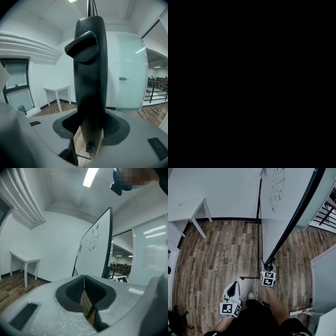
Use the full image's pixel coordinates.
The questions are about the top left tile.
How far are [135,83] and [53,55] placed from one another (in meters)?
3.208

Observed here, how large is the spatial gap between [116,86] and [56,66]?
244.9cm

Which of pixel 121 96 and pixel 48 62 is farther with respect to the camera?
pixel 48 62

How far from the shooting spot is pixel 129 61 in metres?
0.959

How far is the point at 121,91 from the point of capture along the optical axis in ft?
3.941

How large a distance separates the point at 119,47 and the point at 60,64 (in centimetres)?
219.0

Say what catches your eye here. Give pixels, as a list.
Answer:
- frosted glass door (129, 76)

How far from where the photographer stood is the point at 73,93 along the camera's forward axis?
1.862 m

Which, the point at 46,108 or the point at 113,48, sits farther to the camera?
the point at 46,108

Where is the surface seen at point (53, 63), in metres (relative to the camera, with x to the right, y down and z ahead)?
(-1.376, -0.909, 1.973)

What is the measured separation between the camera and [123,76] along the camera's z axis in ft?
3.637

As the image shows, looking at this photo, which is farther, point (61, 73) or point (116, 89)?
point (61, 73)

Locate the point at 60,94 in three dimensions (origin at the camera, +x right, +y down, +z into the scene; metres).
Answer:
(-1.063, 0.483, 2.185)

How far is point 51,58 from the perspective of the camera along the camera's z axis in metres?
1.858

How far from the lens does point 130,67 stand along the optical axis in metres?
0.974

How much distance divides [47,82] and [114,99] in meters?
2.523

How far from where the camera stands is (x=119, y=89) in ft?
4.013

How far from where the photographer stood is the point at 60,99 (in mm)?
2282
